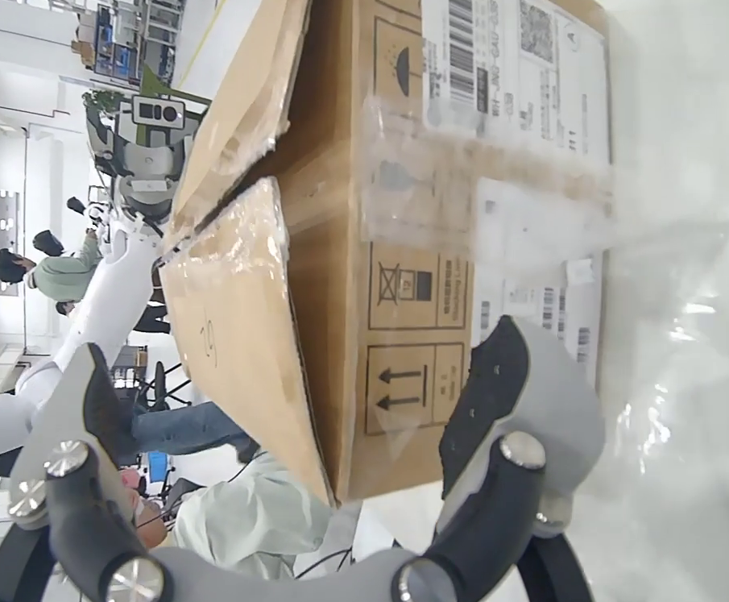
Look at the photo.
Question: How far away from the viewer does point (69,41) sit? Tell me briefly.
Answer: Depth: 460.3 centimeters.

Question: How far away from the viewer does point (664,459) sit? Tell me briefly.
Answer: Depth: 18.9 centimeters.

Question: How far away from the viewer does point (42,541) sit? Tell me briefly.
Answer: Depth: 5.9 centimeters.

Question: How far away from the viewer does point (4,334) sit? Tell me briefly.
Answer: Depth: 524.0 centimeters.

